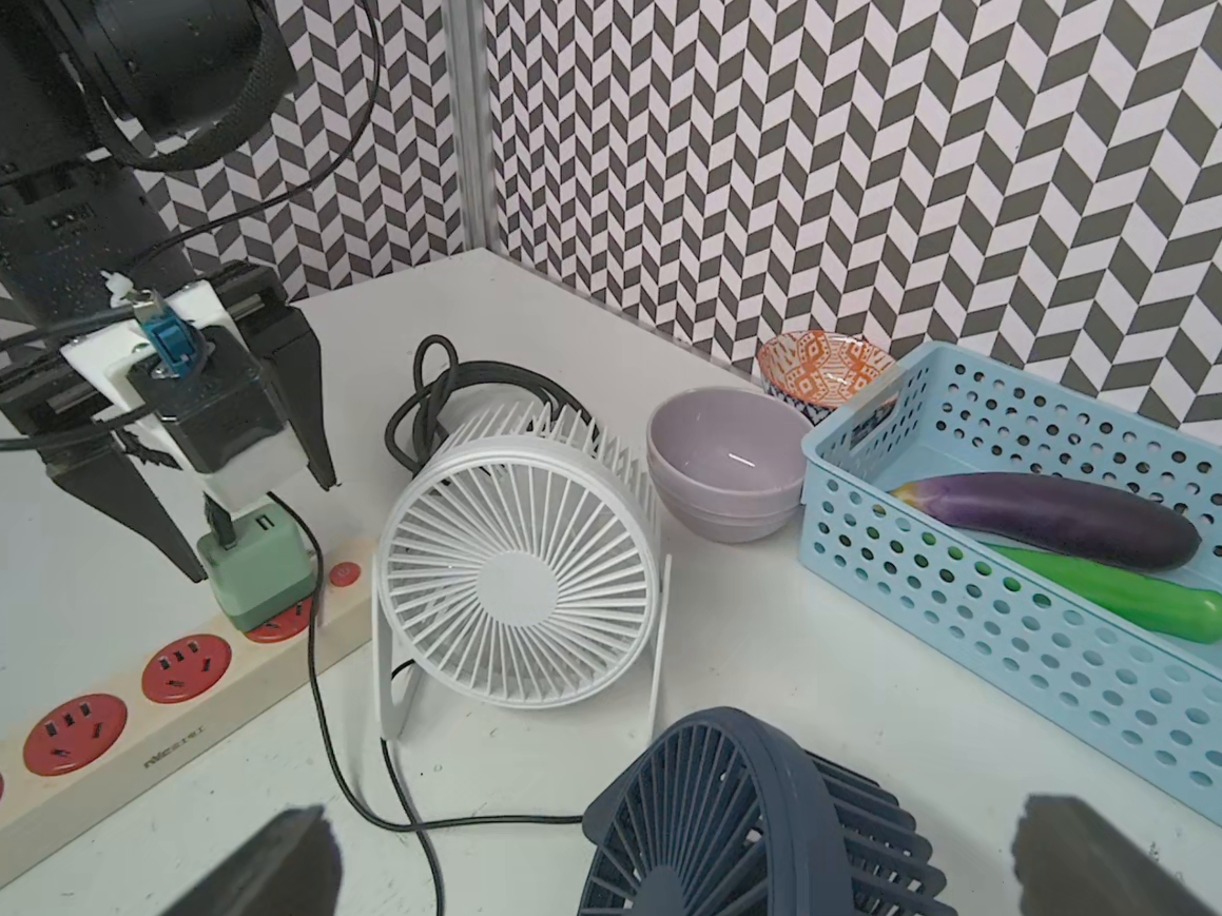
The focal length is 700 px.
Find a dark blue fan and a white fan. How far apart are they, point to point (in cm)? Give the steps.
Dark blue fan: at (740, 877), depth ≈ 19.1 cm
White fan: at (517, 570), depth ≈ 31.2 cm
Difference in the image plane ≈ 9.5 cm
Depth difference = 31.2 - 19.1 = 12.1 cm
Distance = sqrt(difference in the image plane^2 + depth difference^2) = sqrt(9.5^2 + 12.1^2) = 15.4 cm
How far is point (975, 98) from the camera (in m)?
0.463
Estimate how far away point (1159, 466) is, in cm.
45.2
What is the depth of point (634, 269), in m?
0.723
